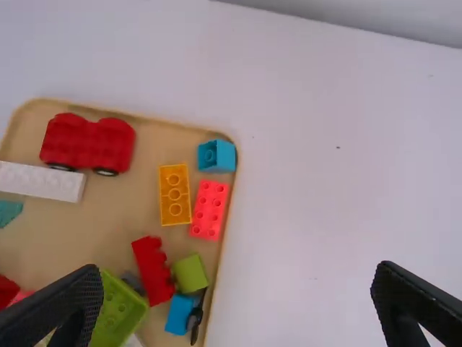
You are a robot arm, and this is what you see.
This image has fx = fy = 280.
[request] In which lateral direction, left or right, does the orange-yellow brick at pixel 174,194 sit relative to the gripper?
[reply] Left.
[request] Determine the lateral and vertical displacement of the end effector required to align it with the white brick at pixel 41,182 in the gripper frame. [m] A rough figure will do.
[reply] Left: 0.21 m and down: 0.07 m.
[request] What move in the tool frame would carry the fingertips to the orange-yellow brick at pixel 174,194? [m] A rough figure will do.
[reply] Left: 0.07 m, down: 0.08 m and forward: 0.19 m.
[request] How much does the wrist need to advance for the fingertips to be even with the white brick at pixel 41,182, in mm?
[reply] About 201 mm.
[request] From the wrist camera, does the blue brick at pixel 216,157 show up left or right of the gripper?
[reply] Left.
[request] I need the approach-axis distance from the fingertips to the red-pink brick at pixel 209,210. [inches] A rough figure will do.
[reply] About 8 in.
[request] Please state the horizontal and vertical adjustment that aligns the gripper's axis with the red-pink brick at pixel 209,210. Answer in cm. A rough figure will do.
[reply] Left: 3 cm and down: 10 cm.
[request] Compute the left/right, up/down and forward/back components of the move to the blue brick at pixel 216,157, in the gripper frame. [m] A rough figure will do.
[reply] Left: 0.02 m, down: 0.04 m and forward: 0.21 m.
